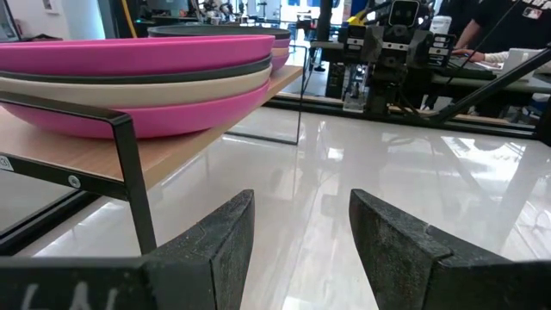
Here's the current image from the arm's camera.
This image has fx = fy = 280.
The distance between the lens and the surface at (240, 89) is 0.190 meters.
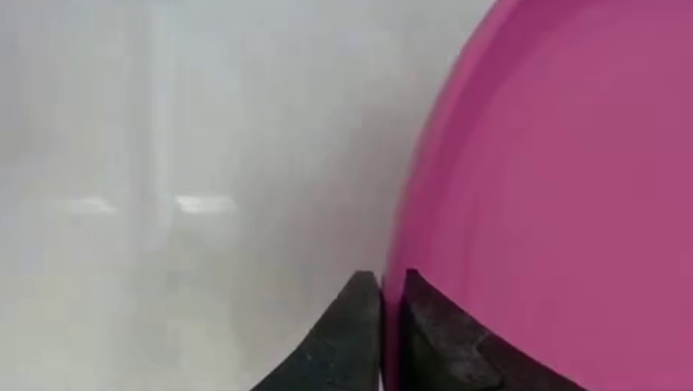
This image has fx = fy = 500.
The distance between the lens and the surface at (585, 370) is 0.138 meters.
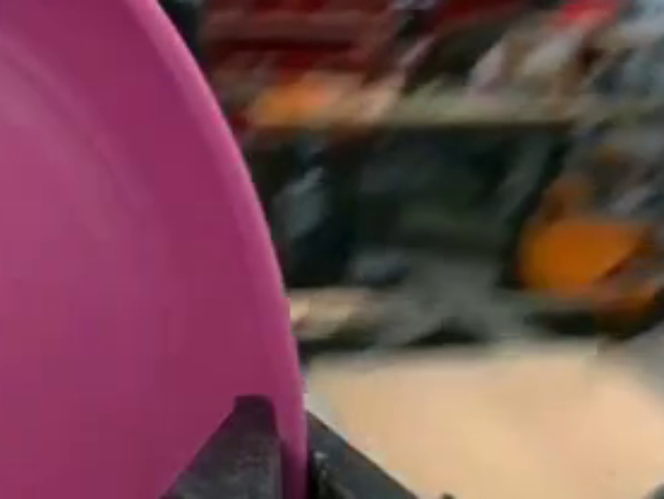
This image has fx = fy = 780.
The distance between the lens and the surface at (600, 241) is 2.853 meters.
